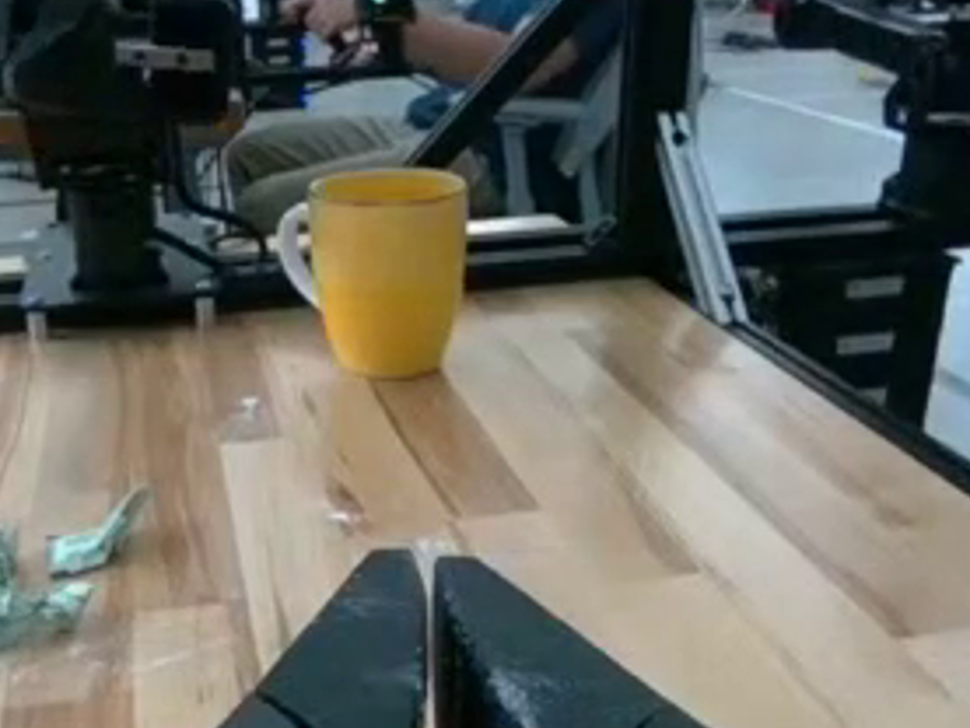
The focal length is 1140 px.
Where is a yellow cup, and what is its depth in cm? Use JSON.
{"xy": [383, 215], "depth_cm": 58.8}
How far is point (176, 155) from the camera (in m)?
0.74
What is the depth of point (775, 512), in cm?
48.1
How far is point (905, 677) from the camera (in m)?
0.38
